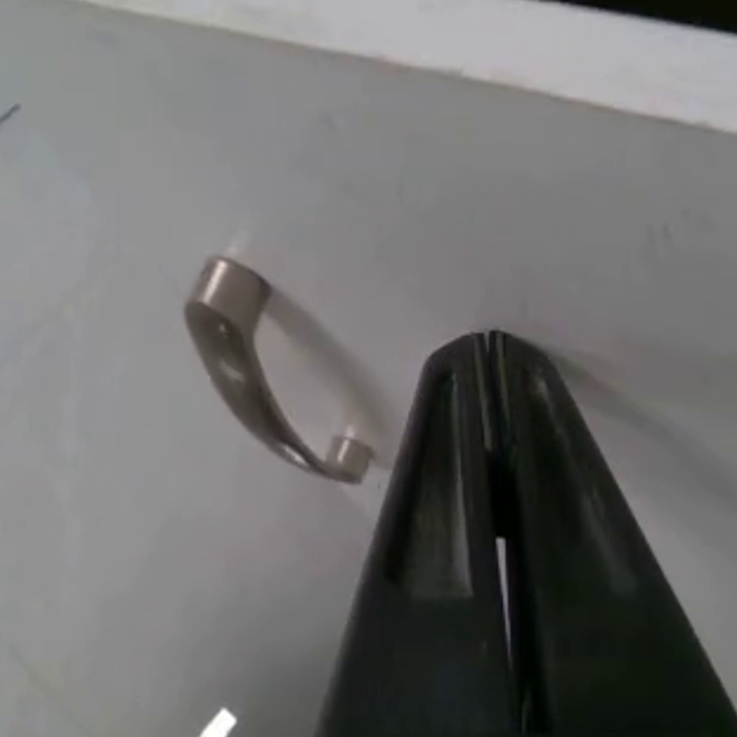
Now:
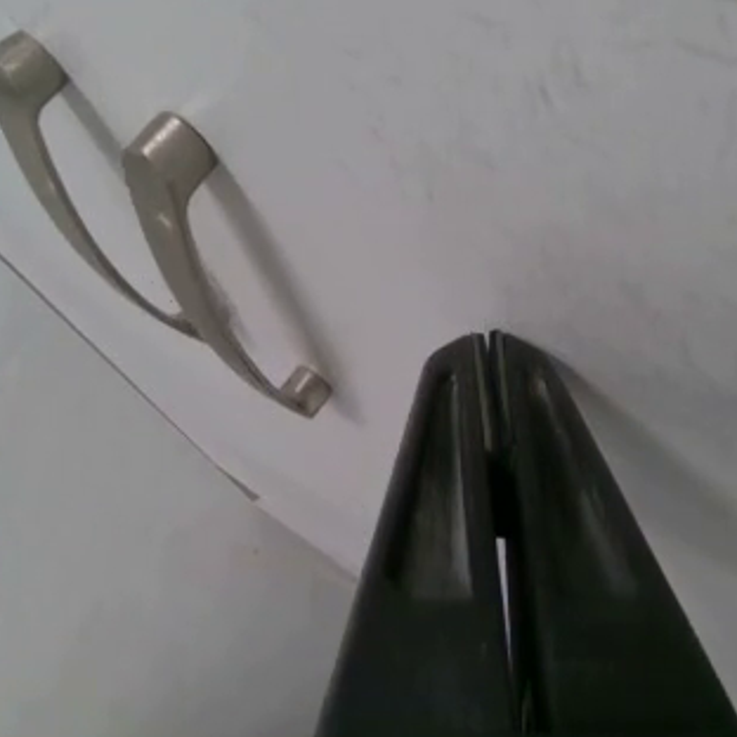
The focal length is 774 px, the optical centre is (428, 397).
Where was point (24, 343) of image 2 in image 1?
[109, 265]
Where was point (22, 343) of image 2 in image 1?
[107, 265]
